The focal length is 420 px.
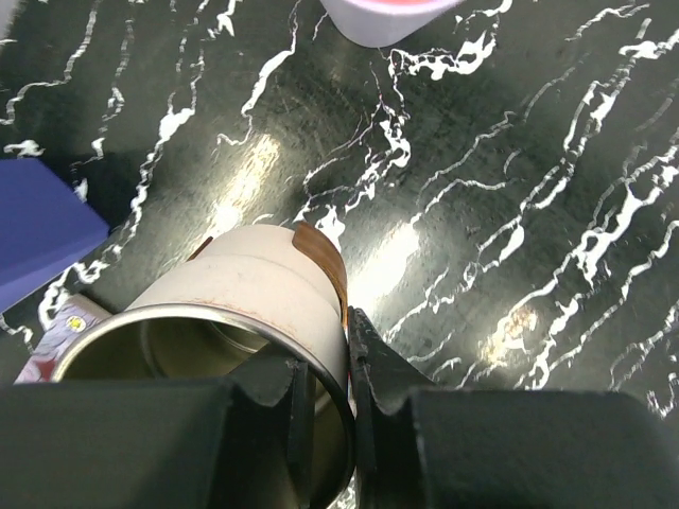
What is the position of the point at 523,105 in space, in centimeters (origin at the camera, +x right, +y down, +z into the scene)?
(11.6, -9.7, 26.1)

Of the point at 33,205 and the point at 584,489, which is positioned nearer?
the point at 584,489

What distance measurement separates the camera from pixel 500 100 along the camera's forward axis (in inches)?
10.25

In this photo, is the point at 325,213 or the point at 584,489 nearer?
the point at 584,489

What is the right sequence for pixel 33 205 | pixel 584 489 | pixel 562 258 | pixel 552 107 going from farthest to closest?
pixel 562 258 > pixel 552 107 > pixel 33 205 > pixel 584 489

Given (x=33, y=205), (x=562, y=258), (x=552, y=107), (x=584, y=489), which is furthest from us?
(x=562, y=258)

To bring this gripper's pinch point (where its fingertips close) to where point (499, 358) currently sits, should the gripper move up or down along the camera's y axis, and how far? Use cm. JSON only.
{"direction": "down", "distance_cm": 5.7}

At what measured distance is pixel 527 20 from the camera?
0.25 metres

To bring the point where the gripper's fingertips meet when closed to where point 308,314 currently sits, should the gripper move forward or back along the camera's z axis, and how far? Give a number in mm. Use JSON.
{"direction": "back", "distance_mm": 35}

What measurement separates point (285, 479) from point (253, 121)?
0.788 feet

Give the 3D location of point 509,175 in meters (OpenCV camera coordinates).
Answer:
(0.112, -0.055, 0.274)

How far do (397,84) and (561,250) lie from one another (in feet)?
0.53

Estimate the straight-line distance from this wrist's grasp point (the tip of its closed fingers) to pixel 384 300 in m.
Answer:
0.15

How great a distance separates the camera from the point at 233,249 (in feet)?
0.45

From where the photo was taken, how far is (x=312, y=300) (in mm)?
121

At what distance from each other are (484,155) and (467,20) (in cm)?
8.1

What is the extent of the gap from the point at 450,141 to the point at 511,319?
0.14 meters

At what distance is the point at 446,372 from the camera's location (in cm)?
31.6

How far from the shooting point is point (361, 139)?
268 mm

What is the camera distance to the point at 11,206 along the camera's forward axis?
0.735 feet

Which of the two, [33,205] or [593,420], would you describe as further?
[33,205]

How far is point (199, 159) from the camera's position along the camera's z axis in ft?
0.90

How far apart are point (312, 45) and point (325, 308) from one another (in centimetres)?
19.4

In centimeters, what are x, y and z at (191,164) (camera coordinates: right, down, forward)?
(-9.9, -6.2, 27.4)

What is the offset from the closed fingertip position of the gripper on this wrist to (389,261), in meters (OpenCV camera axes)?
(0.036, -0.017, 0.142)

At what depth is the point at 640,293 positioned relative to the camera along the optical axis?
29.6 cm

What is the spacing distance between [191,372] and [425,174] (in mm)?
192
